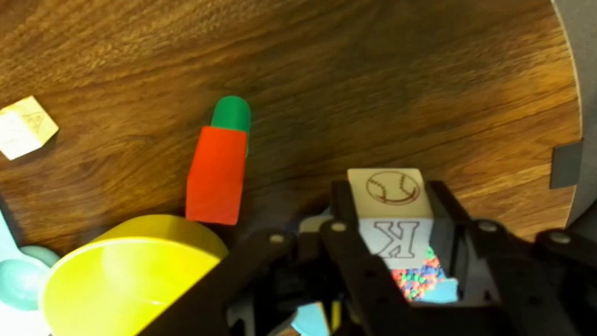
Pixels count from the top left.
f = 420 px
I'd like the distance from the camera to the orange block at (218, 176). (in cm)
23.2 centimetres
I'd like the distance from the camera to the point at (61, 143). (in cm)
34.3 centimetres
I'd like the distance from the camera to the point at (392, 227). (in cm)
15.2 centimetres
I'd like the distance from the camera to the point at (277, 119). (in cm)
34.0 centimetres
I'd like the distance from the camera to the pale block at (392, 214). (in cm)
15.2 centimetres
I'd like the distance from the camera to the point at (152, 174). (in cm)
36.3 centimetres
